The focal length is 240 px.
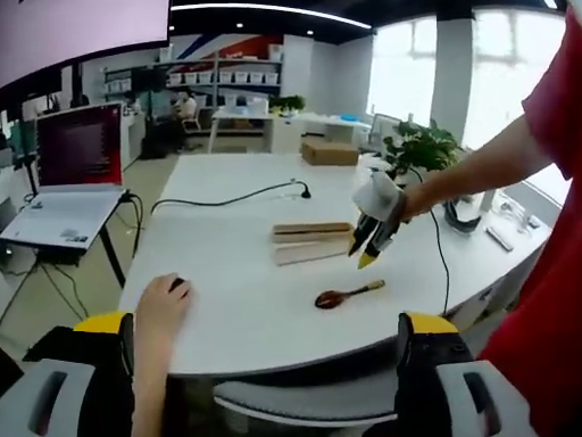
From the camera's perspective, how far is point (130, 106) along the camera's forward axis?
11.768 feet

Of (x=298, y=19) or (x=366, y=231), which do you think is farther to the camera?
(x=298, y=19)

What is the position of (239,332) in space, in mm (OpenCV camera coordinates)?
(-88, 202, 385)

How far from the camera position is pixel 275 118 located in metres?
3.087

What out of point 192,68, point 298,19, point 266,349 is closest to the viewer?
point 266,349

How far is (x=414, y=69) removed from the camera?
2975 millimetres

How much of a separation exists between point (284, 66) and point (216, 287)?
6201 mm

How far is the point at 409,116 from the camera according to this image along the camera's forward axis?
3.213m

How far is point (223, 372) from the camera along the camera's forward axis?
312 millimetres

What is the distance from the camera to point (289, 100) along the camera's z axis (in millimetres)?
3607

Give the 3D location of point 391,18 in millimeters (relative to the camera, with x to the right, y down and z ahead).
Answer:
(1977, -3666, 3043)

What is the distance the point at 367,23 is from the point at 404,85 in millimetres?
1808

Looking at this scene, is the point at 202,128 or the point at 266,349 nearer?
the point at 266,349

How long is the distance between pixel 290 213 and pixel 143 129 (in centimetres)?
432.7

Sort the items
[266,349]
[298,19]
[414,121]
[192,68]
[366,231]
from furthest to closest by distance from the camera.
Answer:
1. [192,68]
2. [298,19]
3. [414,121]
4. [366,231]
5. [266,349]

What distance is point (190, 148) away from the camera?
4185 millimetres

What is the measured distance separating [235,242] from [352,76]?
5672 mm

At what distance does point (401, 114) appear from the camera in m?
3.487

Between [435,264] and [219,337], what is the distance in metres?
0.589

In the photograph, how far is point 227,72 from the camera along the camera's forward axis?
4.974 meters

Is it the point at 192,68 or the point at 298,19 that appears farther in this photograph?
the point at 192,68

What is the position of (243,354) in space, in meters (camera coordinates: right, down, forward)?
(-0.074, 0.226, 0.348)

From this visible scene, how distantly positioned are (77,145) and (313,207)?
0.788 meters
